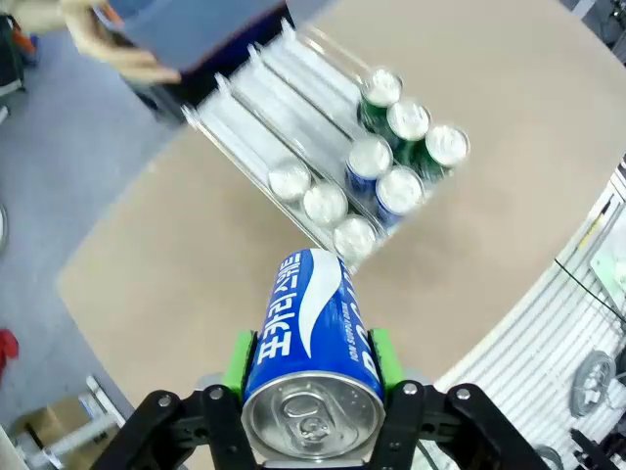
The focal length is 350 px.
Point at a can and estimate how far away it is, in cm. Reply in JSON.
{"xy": [314, 389], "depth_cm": 10.1}
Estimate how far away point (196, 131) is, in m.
0.562
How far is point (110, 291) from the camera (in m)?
0.561
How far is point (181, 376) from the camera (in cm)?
53.4
